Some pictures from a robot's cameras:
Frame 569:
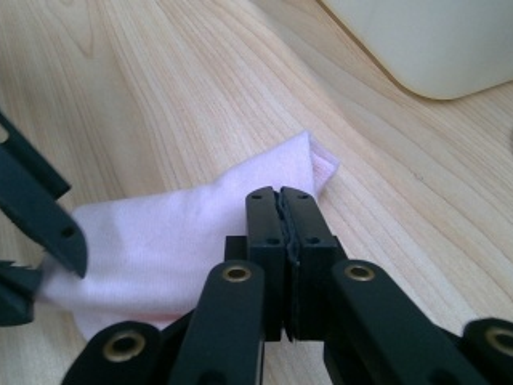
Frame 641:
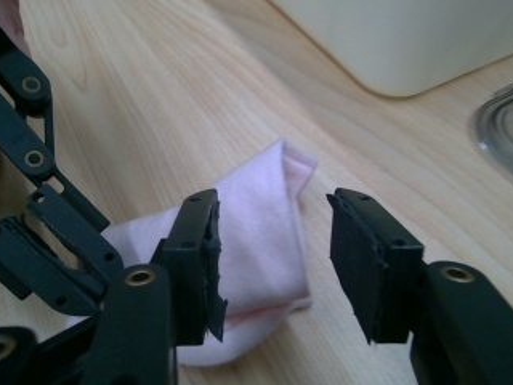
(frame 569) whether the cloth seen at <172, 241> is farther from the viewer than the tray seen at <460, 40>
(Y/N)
N.
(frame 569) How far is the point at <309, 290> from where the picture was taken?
2.6 inches.
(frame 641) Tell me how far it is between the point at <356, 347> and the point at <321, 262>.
1.4 inches.
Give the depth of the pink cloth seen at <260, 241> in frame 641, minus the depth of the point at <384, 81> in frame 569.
-3.6 inches.
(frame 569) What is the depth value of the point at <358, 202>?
5.8 inches.
